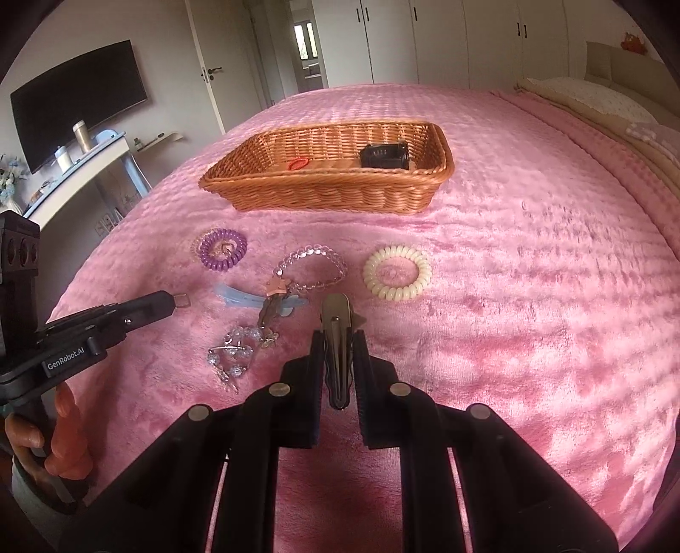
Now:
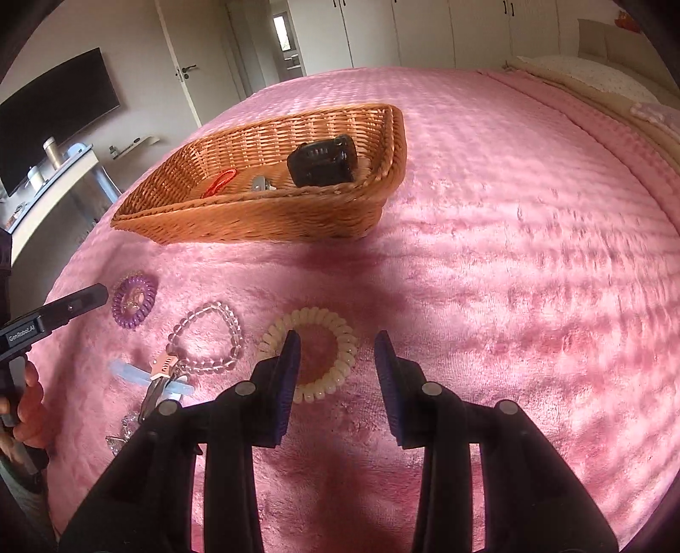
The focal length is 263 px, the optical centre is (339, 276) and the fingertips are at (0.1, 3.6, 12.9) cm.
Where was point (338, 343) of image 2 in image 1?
[418, 268]
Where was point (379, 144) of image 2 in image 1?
[423, 152]
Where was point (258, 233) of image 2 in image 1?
[343, 203]
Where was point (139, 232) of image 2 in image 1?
[228, 194]
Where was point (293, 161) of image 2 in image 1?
[364, 156]
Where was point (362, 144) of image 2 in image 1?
[409, 151]
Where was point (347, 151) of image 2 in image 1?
[407, 153]
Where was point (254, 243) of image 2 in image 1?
[337, 211]
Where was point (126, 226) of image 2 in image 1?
[220, 187]
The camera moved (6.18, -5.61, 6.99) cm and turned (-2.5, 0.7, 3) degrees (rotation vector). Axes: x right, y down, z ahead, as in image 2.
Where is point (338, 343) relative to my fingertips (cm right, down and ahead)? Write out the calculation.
In image 1: (418, 268)
Lens distortion: small
With the camera's turn undone = (418, 268) rotated by (2.5, -0.7, -3) degrees = (414, 253)
Shift in y = 253 − 343 = -90 px
Pixels from centre = 253 − 276 = -23 px
Depth = (focal length × move down − pixels from centre × move ahead) ÷ shift = (263 × (-5.61) − (-23) × 6.99) ÷ (-90) = (-1475.43 − (-160.77)) ÷ (-90) = -1314.66 ÷ (-90) = 14.6 cm
Right of the camera = (x − centre x) × depth ÷ focal length = (338 − 339) × 14.6 ÷ 263 = -0.1 cm
Down from the camera = (y − centre y) × depth ÷ focal length = (343 − 276) × 14.6 ÷ 263 = 3.7 cm
Offset = (right, down, depth) − fingertips = (-0.1, 3.7, 14.6) − (0.1, 3.6, 12.9) = (-0.2, 0.1, 1.7) cm
Between the fingers? no
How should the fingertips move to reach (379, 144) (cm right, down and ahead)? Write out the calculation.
In image 1: (423, 152)
Lens distortion: too large to triangulate
Depth ≈ 24.9 cm
Right of the camera ≈ 4.2 cm
Down from the camera ≈ -13.9 cm
Offset = (right, down, depth) − fingertips = (4.2, -13.9, 24.9) − (0.1, 3.6, 12.9) = (4.1, -17.5, 12.0) cm
Between the fingers? no
